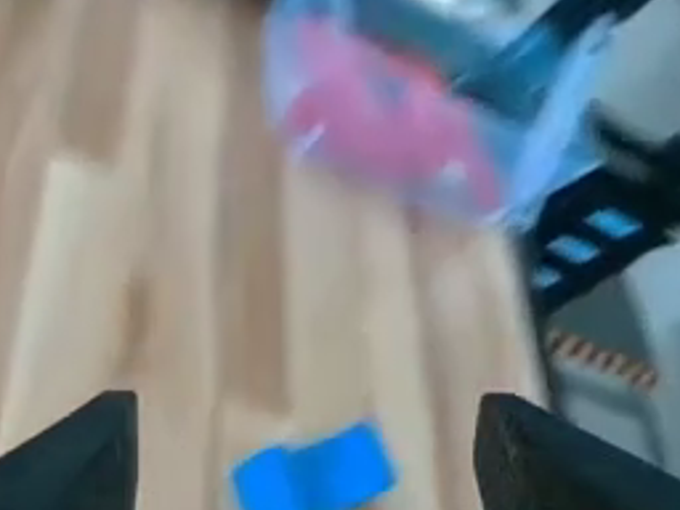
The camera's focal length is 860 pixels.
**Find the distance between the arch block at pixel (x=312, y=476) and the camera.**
That's 13.9 in.

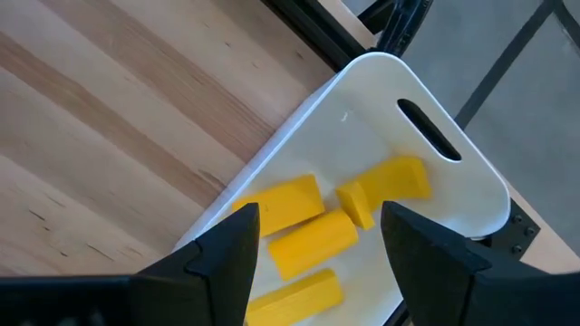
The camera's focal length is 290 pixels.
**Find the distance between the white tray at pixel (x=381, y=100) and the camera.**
That's 7.7 in.

